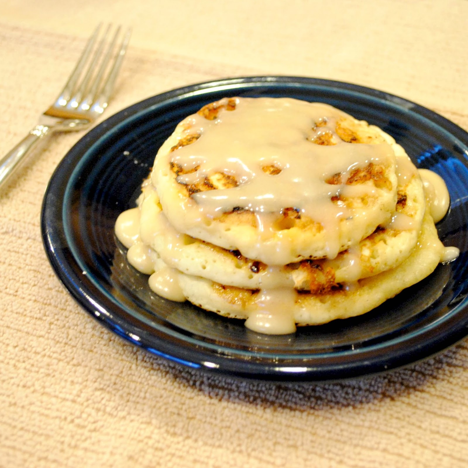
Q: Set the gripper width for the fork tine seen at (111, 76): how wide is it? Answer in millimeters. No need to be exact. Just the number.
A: 5
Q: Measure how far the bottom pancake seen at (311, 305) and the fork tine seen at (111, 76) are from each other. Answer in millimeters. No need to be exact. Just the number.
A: 204
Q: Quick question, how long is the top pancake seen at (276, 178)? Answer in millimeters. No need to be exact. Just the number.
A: 86
